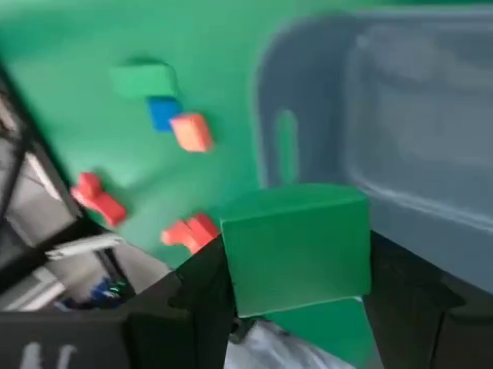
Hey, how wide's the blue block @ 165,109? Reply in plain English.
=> 2.8 cm wide.
